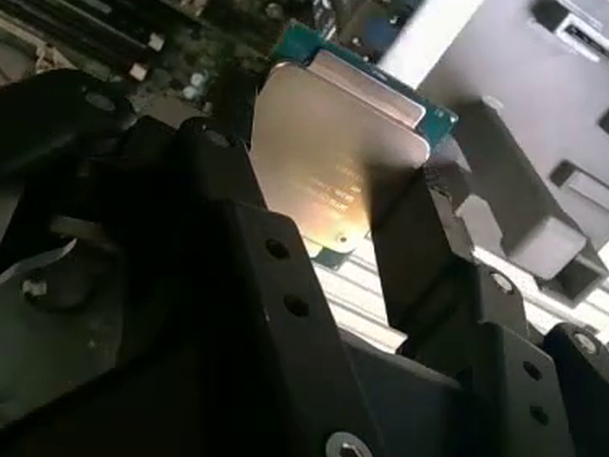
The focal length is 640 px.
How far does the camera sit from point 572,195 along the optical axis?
17.26 inches

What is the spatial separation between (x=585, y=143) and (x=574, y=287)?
0.104m

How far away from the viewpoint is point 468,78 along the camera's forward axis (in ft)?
1.289

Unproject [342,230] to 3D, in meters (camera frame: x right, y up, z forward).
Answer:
(0.009, 0.000, 0.156)

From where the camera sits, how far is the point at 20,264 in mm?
98

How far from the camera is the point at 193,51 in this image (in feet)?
1.175

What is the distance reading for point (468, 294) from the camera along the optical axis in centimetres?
11.4

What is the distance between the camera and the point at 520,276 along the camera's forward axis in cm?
49.1

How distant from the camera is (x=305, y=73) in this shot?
137 millimetres

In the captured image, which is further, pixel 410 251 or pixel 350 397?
pixel 410 251

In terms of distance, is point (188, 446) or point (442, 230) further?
point (442, 230)

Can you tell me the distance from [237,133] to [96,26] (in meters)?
0.265

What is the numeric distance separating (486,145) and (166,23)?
0.642ft

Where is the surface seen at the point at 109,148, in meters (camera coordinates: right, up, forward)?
(-0.032, 0.013, 0.104)

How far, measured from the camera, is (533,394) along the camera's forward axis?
88 mm

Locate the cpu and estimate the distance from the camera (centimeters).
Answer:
(336, 133), 14.3 centimeters

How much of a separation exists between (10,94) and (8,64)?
30.0cm

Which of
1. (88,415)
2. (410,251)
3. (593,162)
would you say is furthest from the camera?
(593,162)
